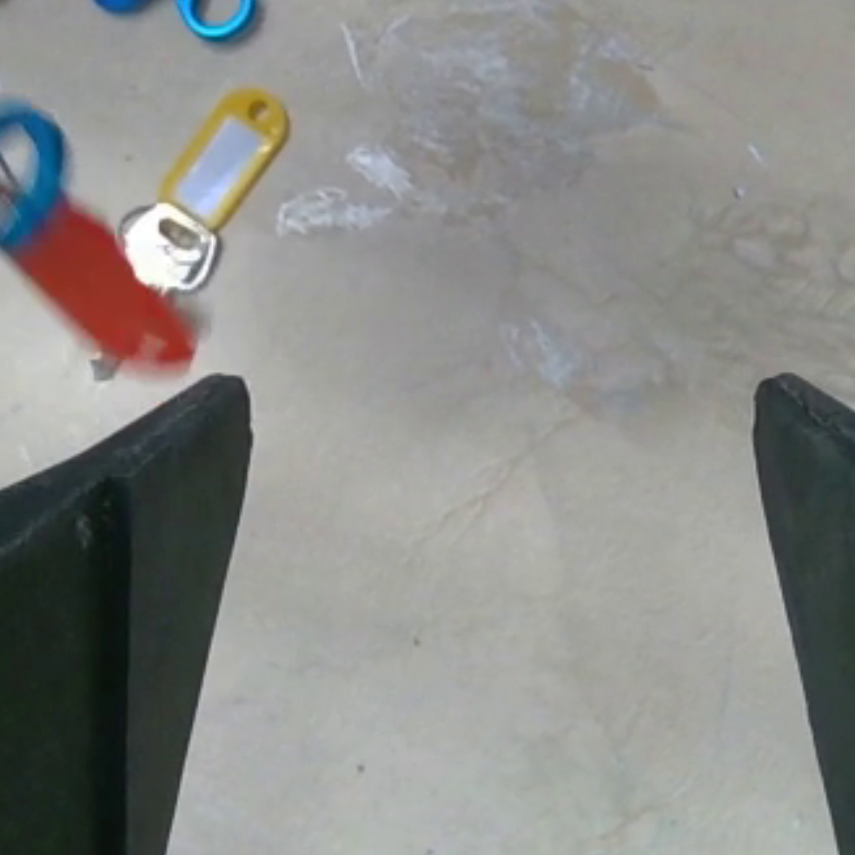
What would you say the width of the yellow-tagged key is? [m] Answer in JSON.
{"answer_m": 0.022}
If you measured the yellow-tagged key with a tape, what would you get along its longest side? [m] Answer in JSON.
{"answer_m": 0.043}
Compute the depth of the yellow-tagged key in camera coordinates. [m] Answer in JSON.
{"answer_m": 0.304}
